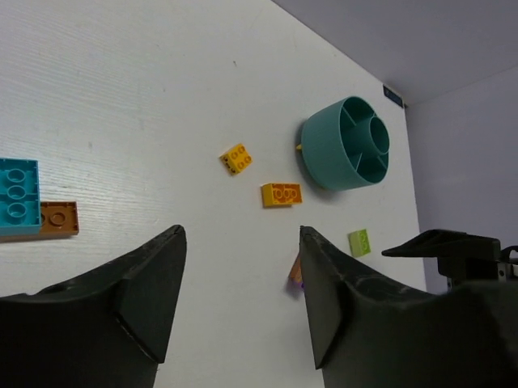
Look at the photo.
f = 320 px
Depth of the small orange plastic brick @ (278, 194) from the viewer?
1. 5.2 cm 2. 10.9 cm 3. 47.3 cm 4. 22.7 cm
3
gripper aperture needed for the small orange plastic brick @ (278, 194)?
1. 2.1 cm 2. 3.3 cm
2
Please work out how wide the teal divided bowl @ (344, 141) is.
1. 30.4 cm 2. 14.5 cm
2
